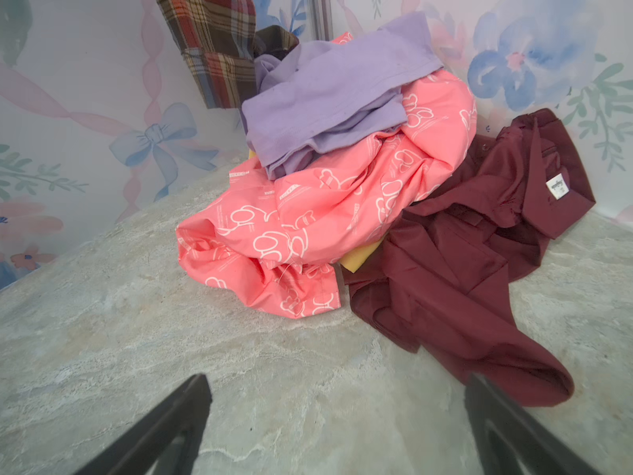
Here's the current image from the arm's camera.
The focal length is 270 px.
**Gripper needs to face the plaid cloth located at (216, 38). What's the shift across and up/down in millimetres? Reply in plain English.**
Depth aside, aligning with the plaid cloth located at (216, 38) needs a move of 132 mm to the left and 141 mm up.

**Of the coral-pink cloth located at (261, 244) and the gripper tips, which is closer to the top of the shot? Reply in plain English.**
The coral-pink cloth located at (261, 244) is nearer the top of the shot than the gripper tips.

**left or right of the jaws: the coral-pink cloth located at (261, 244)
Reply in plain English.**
The lateral correction needed for the coral-pink cloth located at (261, 244) is to the left.

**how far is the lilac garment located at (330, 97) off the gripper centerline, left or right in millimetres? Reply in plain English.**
The off-center distance of the lilac garment located at (330, 97) from the gripper centerline is 5 mm to the left.

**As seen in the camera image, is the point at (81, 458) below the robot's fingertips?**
Yes.

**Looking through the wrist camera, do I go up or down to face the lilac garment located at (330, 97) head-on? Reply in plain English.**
In my own camera frame, to point at the lilac garment located at (330, 97) I have to go up.

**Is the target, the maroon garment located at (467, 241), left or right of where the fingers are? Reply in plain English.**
The maroon garment located at (467, 241) lies to the gripper's right.

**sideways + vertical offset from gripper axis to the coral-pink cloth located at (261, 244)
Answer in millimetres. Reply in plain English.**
The in-plane displacement from the gripper axis to the coral-pink cloth located at (261, 244) amounts to 79 mm to the left and 47 mm down.

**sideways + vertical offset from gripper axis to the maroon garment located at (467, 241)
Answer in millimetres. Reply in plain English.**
To line the gripper up with the maroon garment located at (467, 241) in its own frame, it should move 148 mm to the right and 51 mm down.

